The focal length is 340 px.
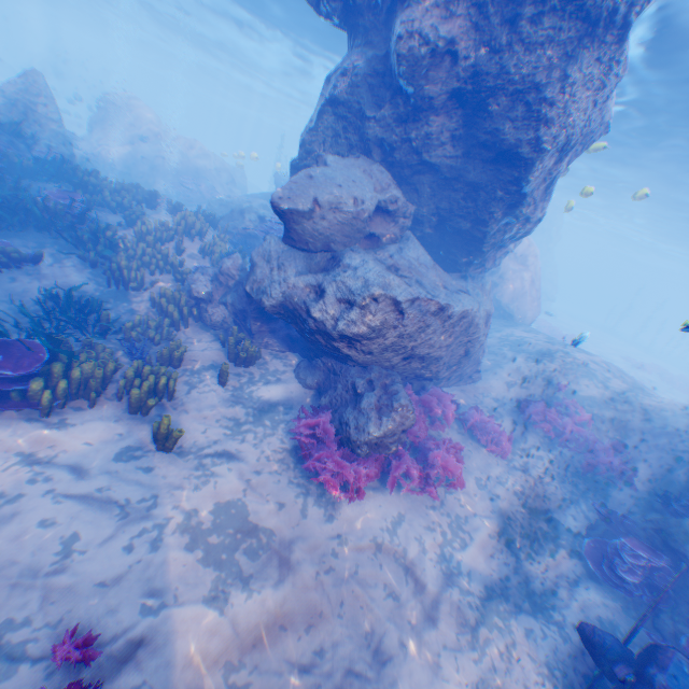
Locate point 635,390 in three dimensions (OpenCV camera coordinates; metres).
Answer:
(11.46, 1.80, 13.55)

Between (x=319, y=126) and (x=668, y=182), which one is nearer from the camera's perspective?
(x=319, y=126)

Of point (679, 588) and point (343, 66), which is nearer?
point (679, 588)

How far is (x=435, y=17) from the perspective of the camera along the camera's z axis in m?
6.78

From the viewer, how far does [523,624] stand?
581cm

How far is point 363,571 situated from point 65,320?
25.6 feet

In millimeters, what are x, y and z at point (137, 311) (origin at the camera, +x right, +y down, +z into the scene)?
(-5353, -848, 8898)

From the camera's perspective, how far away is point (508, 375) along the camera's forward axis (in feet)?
42.8

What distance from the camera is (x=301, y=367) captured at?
8.89 metres

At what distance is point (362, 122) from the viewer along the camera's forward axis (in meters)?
8.60

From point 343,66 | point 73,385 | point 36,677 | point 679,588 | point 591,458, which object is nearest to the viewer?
point 36,677

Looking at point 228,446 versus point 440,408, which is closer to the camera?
point 228,446

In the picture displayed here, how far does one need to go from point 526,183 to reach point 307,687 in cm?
1002

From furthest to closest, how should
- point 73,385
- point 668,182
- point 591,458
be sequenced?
point 668,182 → point 591,458 → point 73,385

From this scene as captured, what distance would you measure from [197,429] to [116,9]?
4760cm

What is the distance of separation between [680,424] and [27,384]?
1596cm

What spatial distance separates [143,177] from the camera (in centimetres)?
2077

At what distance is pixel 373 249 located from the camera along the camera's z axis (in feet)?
30.3

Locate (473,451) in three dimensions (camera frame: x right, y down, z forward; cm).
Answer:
(349, 290, 934)

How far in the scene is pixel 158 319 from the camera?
8578 mm

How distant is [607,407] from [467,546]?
8410 millimetres

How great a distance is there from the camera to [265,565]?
4.73 meters

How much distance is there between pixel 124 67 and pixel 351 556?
358 feet
